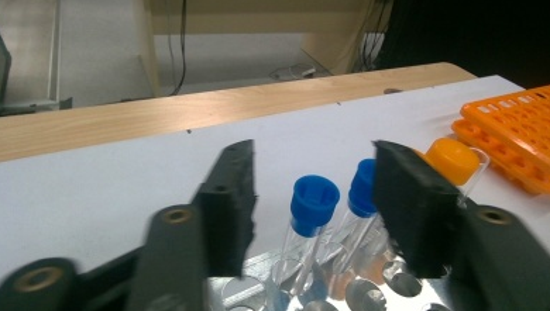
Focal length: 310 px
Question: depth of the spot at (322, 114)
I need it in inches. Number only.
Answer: 15.1

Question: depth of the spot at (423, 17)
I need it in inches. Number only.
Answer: 53.1

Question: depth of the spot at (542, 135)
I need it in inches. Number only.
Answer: 12.7

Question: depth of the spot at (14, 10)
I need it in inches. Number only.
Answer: 87.4

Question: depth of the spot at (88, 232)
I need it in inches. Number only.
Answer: 8.5

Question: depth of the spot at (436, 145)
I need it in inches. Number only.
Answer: 5.3

